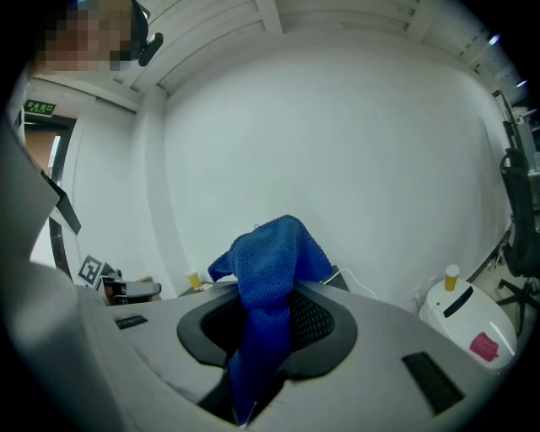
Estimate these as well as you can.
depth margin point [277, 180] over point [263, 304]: 77.3 cm
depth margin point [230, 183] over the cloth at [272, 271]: 84.5 cm
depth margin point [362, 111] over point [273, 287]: 58.7 cm
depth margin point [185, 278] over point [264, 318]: 97.3 cm
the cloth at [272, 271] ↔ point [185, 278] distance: 139.2 cm
